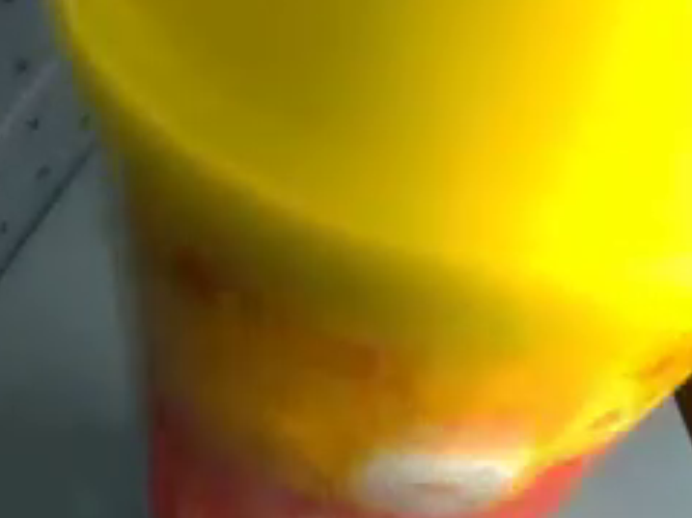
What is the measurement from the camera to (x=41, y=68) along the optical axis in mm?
276

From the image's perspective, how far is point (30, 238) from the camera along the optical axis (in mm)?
300

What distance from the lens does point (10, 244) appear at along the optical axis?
0.953 ft

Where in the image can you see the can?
(447, 363)

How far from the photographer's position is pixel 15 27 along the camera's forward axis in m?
0.255

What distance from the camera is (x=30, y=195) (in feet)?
0.966

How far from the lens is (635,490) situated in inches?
10.75
